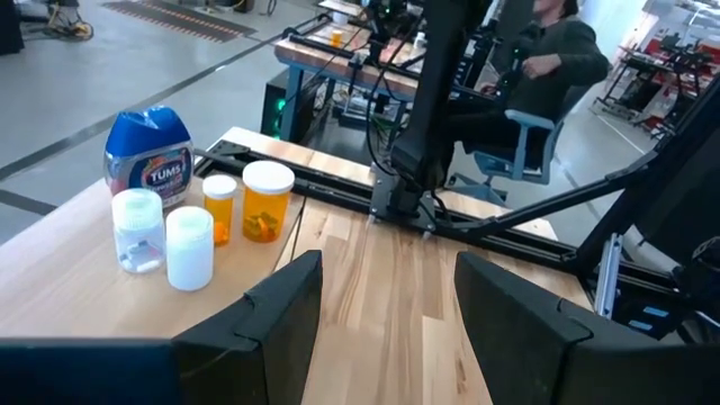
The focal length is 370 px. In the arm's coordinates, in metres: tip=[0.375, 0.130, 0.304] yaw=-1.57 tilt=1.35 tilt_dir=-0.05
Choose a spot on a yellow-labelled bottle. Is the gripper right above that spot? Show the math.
Yellow-labelled bottle: at (218, 185)
Going straight down, the gripper lands: below the picture
Error right in the picture ≈ -0.111 m
Error up in the picture ≈ 0.186 m
Picture right, in the arm's axes = (cos(yaw), sin(yaw)) = (cos(-1.57), sin(-1.57)) = (0.001, -1.000)
Picture up, in the arm's axes = (-sin(yaw), cos(yaw)) = (1.000, 0.001)
Move = error right × picture right + error up × picture up = -0.111 × (0.001, -1.000) + 0.186 × (1.000, 0.001) = (0.186, 0.111) m
Goal = tip + move = (0.375, 0.130) + (0.186, 0.111) = (0.561, 0.241) m
Distance to move = √(0.186² + 0.111²) = 0.217 m
Lined up (within 0.02 m)? 0.217 ≥ 0.02, so no
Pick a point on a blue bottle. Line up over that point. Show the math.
Blue bottle: at (149, 146)
Going straight down, the gripper lands: below the picture
Error right in the picture ≈ -0.175 m
Error up in the picture ≈ 0.202 m
Picture right, in the arm's axes = (cos(yaw), sin(yaw)) = (cos(-1.57), sin(-1.57)) = (0.001, -1.000)
Picture up, in the arm's axes = (-sin(yaw), cos(yaw)) = (1.000, 0.001)
Move = error right × picture right + error up × picture up = -0.175 × (0.001, -1.000) + 0.202 × (1.000, 0.001) = (0.202, 0.175) m
Goal = tip + move = (0.375, 0.130) + (0.202, 0.175) = (0.577, 0.305) m
Distance to move = √(0.202² + 0.175²) = 0.267 m
Lined up already (within 0.02 m)? 0.267 ≥ 0.02, so no
